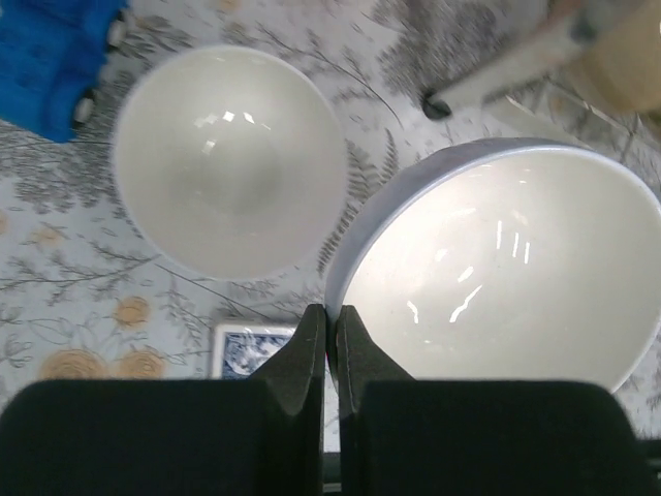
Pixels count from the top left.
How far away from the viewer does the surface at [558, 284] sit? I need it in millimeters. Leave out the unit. 171
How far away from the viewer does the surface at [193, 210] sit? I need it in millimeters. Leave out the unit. 243
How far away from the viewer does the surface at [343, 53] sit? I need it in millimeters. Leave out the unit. 294
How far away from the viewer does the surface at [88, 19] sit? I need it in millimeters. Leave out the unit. 238
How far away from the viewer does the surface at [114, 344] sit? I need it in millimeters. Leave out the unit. 285
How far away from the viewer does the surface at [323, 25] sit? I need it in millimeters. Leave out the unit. 290
